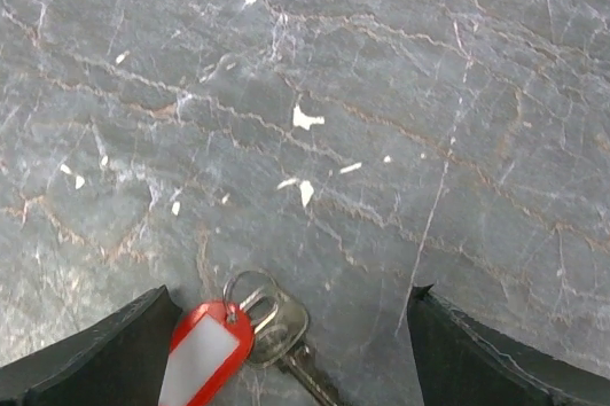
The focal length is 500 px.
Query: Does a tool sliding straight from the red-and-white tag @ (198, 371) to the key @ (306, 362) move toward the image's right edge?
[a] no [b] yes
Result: [b]
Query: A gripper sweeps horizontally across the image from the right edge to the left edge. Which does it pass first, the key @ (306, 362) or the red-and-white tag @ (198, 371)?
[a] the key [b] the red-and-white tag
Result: [a]
